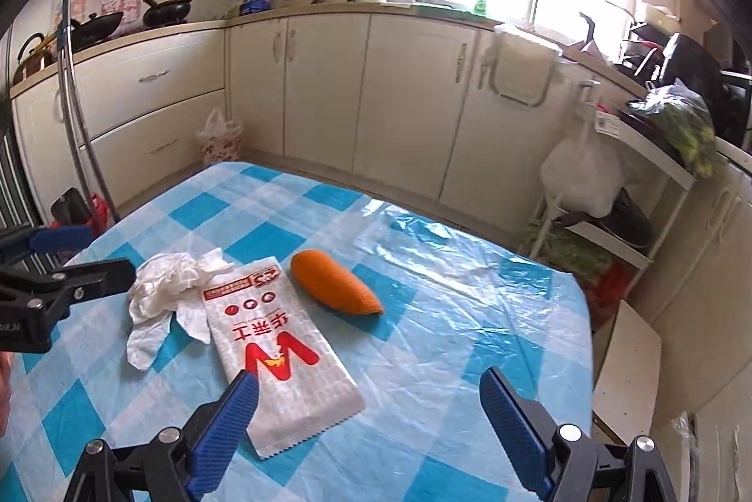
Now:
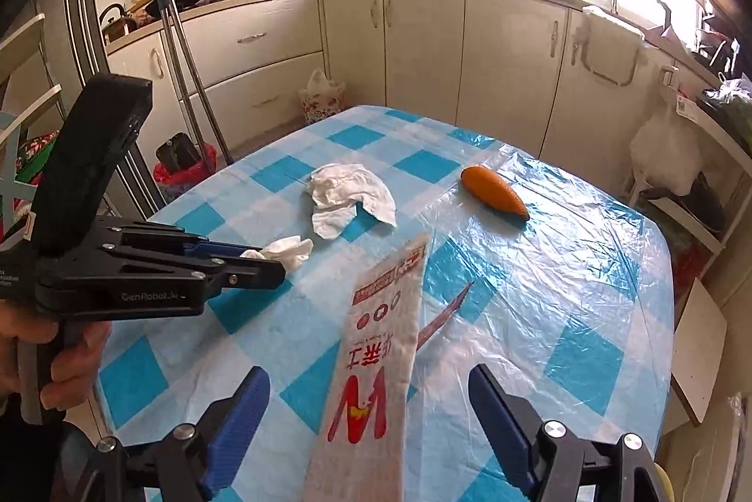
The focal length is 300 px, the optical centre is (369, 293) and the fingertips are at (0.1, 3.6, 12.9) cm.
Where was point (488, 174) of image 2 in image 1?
[323, 262]
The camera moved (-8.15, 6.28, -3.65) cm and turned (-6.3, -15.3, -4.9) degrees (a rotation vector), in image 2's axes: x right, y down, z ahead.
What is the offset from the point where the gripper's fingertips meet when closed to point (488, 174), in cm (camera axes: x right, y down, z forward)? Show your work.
Match in image 1: (323, 262)
Lens distortion: too large to triangulate
Depth ≈ 24.9 cm
Right of the camera ≈ 11.2 cm
Down from the camera ≈ -11.1 cm
From the fingertips = (right, down, depth) - fingertips = (11.2, -11.1, 24.9) - (0.1, 3.6, 12.9) = (11.1, -14.7, 12.0) cm
Between the fingers? no
